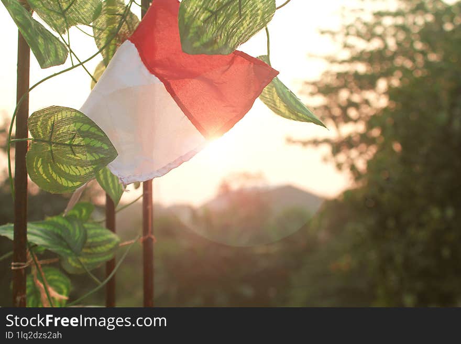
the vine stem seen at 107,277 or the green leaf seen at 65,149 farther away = the vine stem
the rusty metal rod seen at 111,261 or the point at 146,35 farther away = the rusty metal rod seen at 111,261
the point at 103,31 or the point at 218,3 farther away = the point at 103,31
